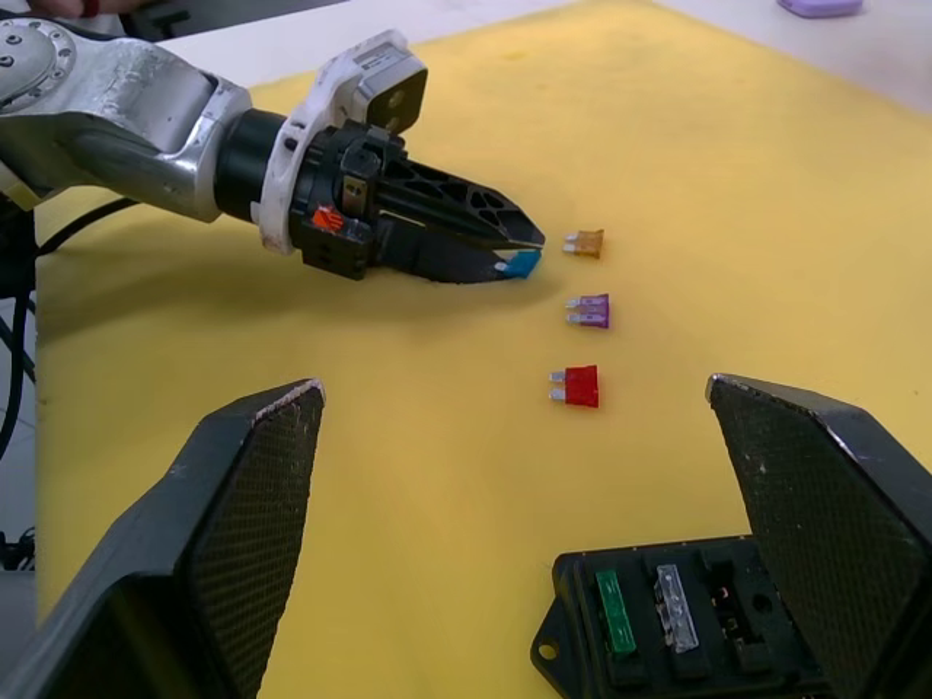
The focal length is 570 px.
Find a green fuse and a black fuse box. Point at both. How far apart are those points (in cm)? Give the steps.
Green fuse: pixel (615, 609), depth ~ 15.9 cm
Black fuse box: pixel (650, 624), depth ~ 15.8 cm
Gap across the image ~ 1.0 cm
Depth gap = 15.9 - 15.8 = 0.1 cm
Total distance = sqrt(gap across the image**2 + depth gap**2) = sqrt(1.0**2 + 0.1**2) = 1.0 cm
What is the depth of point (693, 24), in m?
0.52
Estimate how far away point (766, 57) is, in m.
0.46
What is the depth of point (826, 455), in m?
0.07
